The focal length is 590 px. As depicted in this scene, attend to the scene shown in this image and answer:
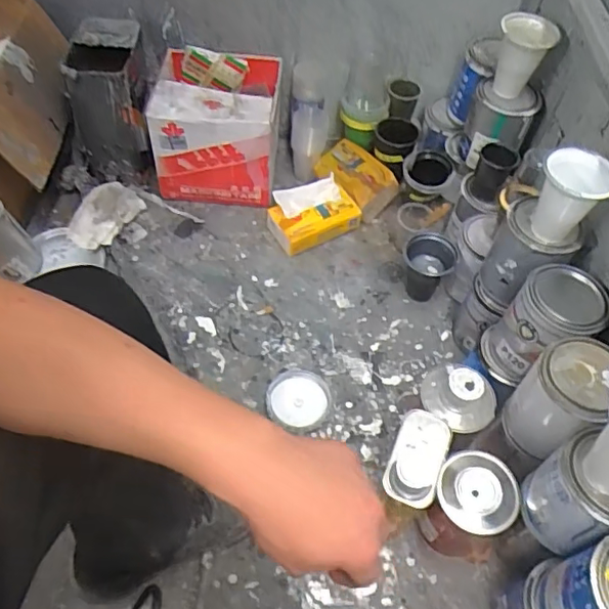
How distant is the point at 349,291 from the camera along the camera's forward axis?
3.585 feet

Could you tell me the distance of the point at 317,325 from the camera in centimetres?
105.0

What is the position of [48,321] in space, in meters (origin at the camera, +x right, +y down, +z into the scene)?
(-0.157, 0.011, 0.362)

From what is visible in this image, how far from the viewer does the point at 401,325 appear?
104.6 cm

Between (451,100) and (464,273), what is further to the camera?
(451,100)

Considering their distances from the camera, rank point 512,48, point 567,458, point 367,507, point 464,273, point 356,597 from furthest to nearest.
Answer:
1. point 464,273
2. point 512,48
3. point 356,597
4. point 567,458
5. point 367,507

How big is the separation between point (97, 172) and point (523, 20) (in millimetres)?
831

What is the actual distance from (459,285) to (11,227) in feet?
2.564

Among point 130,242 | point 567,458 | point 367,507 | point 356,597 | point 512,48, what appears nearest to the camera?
point 367,507

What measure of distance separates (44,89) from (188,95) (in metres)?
0.256

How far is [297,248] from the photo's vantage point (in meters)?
1.132

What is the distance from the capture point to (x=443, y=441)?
29.20 inches

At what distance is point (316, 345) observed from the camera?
3.330 ft

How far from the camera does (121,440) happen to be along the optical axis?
0.360 meters

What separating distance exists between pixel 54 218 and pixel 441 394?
0.821 meters

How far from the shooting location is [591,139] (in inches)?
34.64

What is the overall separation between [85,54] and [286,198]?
1.543 ft

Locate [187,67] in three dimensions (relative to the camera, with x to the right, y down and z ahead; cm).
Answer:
(-24.0, -48.9, 120.7)

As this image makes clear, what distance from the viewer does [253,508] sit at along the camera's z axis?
360mm

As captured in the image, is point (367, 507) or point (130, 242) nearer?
point (367, 507)

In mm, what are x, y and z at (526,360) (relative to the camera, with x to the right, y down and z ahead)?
(303, 77, 808)

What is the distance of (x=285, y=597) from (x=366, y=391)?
12.94 inches

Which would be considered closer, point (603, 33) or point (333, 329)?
point (603, 33)
